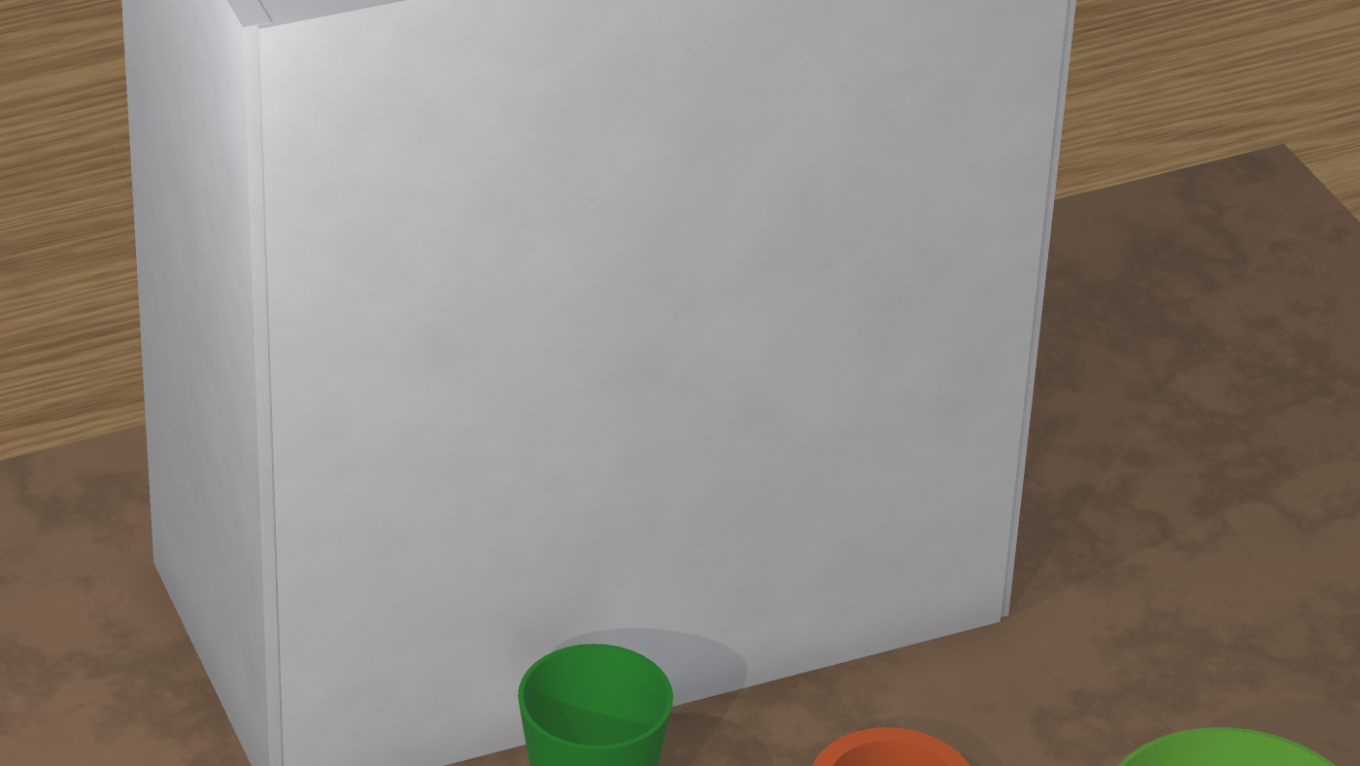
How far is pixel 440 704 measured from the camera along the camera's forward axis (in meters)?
2.456

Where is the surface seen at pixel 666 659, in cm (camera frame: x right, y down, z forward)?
(-0.8, 16.5, 250.8)

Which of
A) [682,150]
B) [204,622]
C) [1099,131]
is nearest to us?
[682,150]

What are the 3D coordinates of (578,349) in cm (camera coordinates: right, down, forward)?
(-5.6, -1.9, 233.3)

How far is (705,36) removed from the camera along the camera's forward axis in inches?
88.04

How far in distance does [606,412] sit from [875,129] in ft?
0.727

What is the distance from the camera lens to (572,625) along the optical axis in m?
2.460

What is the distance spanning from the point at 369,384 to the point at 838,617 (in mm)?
396

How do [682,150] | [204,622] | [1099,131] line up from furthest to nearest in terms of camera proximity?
[1099,131]
[204,622]
[682,150]

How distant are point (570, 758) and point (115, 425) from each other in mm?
1702

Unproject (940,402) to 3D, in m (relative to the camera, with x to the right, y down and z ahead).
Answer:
(0.153, 0.012, 2.471)

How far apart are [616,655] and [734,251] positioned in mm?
258

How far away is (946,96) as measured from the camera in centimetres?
232.9

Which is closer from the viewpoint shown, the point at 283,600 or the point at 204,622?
the point at 283,600

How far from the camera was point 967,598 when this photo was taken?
258.1cm

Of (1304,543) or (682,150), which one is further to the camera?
(1304,543)

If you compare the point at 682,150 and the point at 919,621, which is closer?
the point at 682,150

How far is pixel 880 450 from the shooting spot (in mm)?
2474

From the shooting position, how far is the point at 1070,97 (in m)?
4.484

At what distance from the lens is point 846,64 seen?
2287 millimetres

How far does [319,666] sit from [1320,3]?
2.495 m

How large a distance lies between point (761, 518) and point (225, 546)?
313 millimetres

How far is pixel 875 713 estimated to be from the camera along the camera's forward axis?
2536 millimetres
